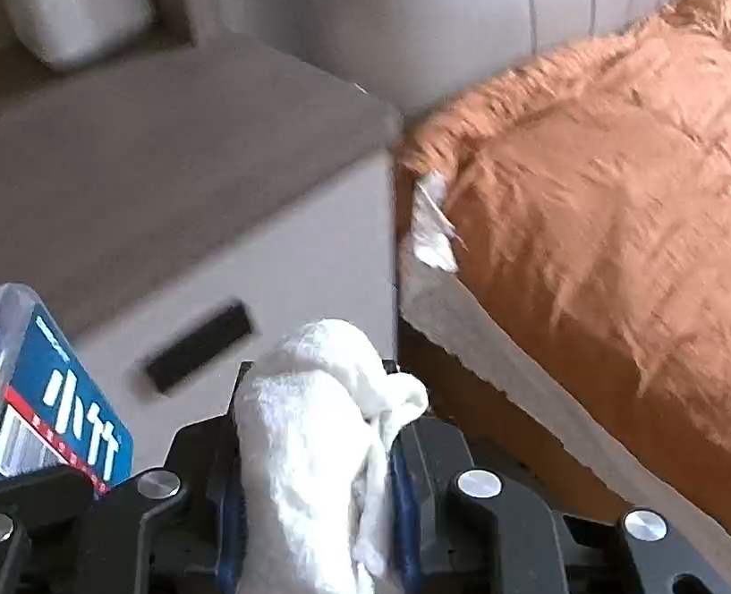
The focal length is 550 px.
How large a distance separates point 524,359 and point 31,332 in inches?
21.34

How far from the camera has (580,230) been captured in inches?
23.61

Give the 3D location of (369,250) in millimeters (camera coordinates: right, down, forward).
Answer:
(3, -33, 399)

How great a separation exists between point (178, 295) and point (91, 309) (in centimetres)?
5.9

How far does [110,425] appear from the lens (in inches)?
6.03

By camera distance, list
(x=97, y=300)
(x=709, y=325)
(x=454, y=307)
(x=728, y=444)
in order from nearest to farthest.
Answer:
1. (x=97, y=300)
2. (x=728, y=444)
3. (x=709, y=325)
4. (x=454, y=307)

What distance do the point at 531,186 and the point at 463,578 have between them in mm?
628

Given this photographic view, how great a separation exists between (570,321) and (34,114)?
53.7cm

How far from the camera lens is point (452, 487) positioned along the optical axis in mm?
81

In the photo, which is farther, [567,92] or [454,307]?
[567,92]

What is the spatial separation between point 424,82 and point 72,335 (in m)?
0.529

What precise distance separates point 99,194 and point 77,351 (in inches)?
3.93

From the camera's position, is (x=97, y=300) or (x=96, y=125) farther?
(x=96, y=125)

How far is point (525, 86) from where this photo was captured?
0.668 metres

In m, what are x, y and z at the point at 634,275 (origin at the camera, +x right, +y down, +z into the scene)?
(0.298, -0.018, 0.558)

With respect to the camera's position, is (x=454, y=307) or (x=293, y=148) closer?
(x=293, y=148)

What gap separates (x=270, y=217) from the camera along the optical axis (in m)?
0.279

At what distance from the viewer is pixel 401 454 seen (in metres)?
0.089

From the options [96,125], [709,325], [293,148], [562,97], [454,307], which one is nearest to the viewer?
[293,148]

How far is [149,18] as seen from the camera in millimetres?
406

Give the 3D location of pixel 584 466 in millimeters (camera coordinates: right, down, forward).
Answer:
(275, 214, 628)

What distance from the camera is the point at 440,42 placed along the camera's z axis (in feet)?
1.990

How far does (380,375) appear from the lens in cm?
9.7
